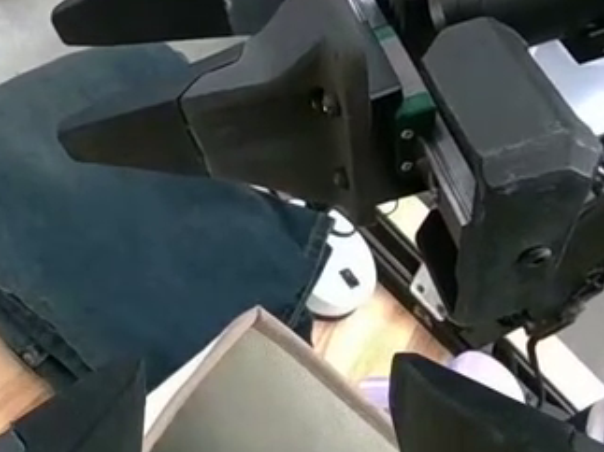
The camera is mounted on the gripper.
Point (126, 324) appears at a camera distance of 38.8 cm.
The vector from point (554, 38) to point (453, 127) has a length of 7.9 cm.
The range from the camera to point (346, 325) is 60.7 cm.
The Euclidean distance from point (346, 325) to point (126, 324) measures 27.3 cm.
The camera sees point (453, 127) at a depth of 10.5 cm.
